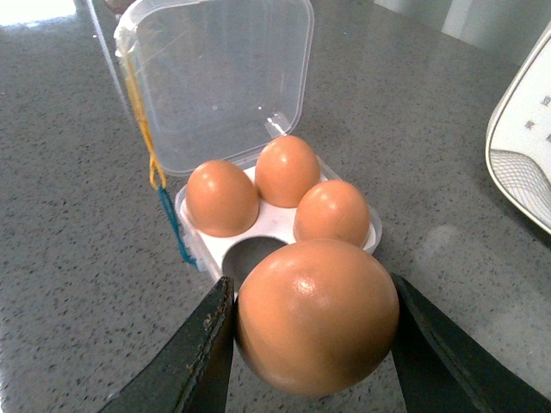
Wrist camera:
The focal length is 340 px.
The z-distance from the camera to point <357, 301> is 7.9 centimetres.
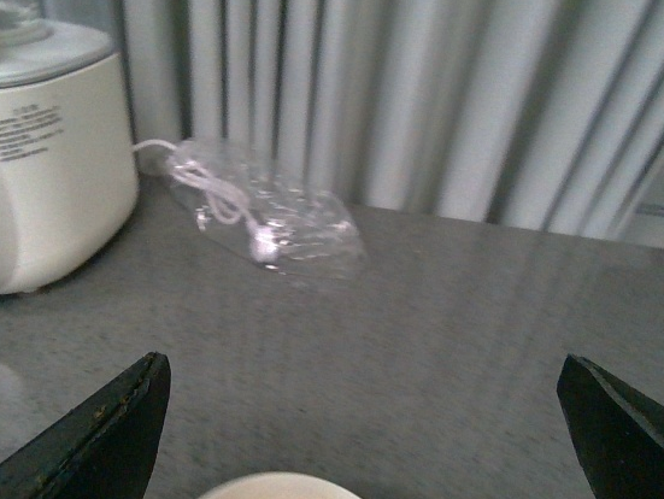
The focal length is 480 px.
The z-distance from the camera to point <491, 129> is 52.0 centimetres.
